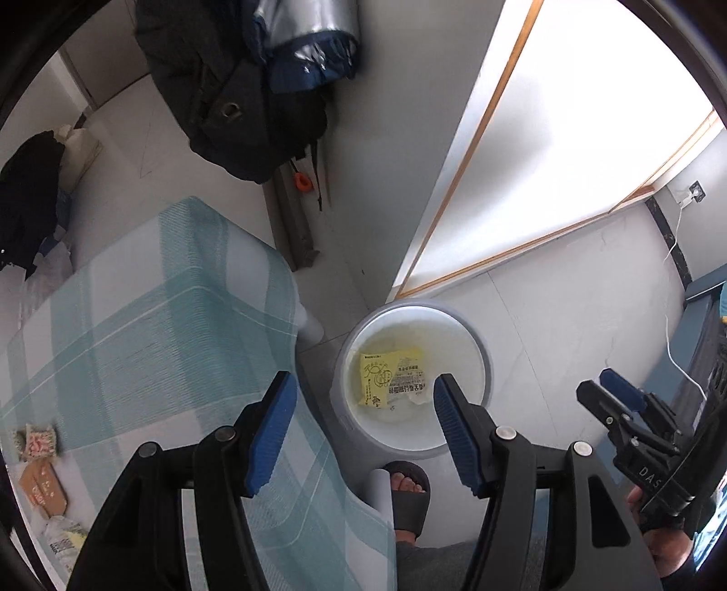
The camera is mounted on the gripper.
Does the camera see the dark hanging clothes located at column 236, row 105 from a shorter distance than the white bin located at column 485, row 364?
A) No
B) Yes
B) Yes
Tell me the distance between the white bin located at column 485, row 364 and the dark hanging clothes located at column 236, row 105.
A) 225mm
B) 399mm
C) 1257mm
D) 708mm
B) 399mm
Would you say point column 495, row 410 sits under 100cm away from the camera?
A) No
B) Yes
B) Yes
